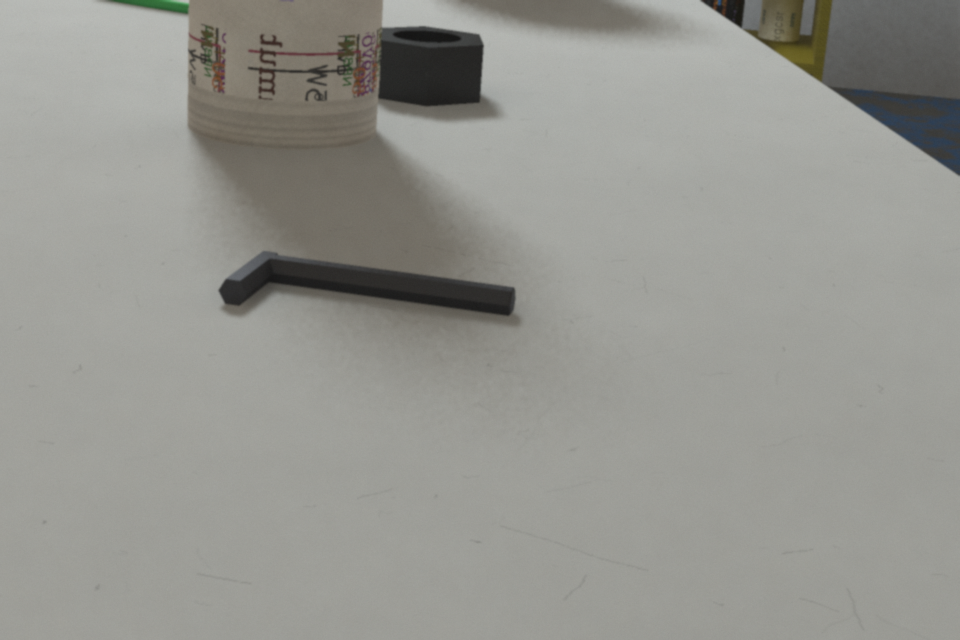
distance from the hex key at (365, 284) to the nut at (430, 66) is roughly 0.22 metres
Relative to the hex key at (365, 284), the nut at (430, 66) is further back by 0.20 metres.
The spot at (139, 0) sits 0.76 metres from the camera.
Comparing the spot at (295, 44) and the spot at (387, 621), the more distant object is the spot at (295, 44).
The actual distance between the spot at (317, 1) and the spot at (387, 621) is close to 0.30 metres.
